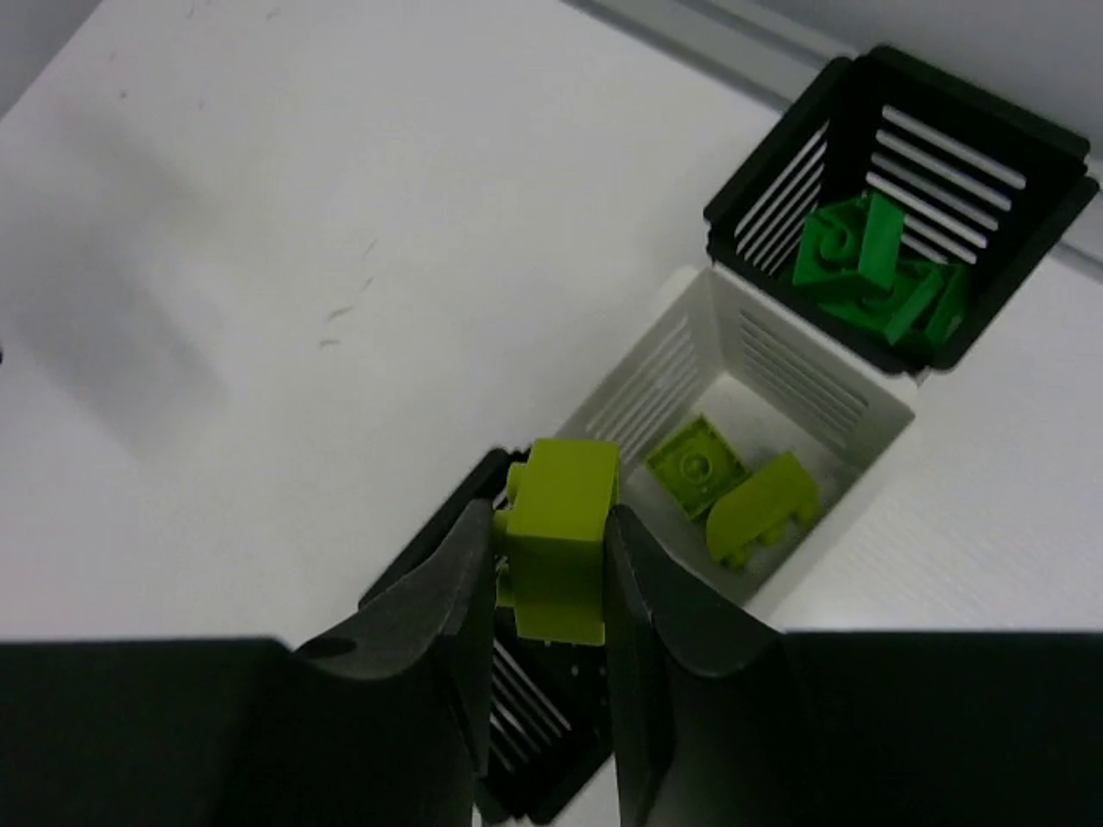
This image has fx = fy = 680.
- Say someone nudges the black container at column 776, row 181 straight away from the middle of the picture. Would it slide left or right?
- right
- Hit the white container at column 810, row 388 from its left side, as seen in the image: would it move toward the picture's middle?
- no
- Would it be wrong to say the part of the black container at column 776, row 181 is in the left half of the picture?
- yes
